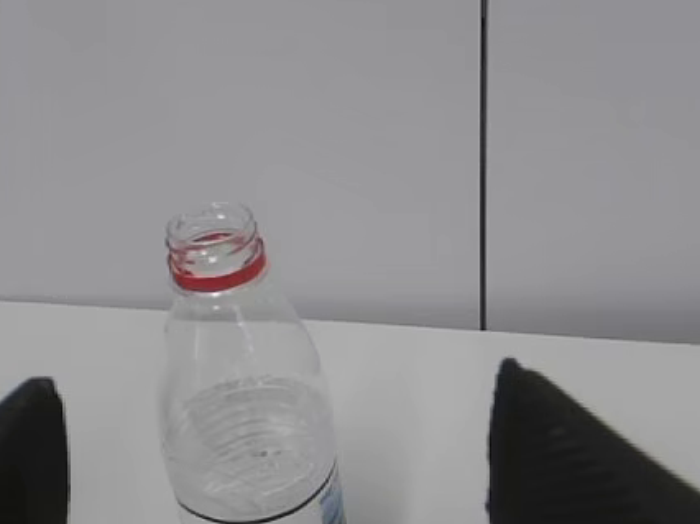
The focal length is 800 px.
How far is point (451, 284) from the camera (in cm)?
56.1
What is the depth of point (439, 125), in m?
0.51
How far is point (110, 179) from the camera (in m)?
0.60
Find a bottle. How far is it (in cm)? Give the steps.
Position in the image: (257, 478)
Edges: (162, 456), (333, 433)
Apparent size = sqrt((333 - 162)^2 + (456 - 433)^2) = 173 px
Physical size ≈ 6.2 cm
Depth = focal length * physical size / apparent size = 800 * 6.2 / 173 = 28.7 cm
